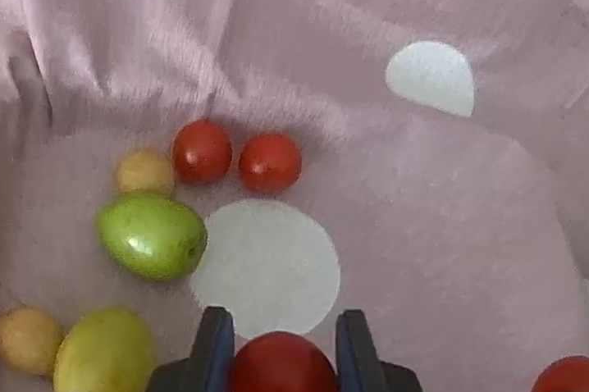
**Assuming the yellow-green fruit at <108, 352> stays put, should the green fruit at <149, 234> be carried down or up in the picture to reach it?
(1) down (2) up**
1

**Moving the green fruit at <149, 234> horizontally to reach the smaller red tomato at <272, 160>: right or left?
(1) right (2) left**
1

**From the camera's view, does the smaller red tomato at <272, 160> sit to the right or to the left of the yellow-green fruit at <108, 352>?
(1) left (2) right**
2

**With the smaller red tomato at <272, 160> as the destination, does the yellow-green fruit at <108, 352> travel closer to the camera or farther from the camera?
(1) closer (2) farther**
2

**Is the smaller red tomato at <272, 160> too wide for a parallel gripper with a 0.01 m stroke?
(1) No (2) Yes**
2

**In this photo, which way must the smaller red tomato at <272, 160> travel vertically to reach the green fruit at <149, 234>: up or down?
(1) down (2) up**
1

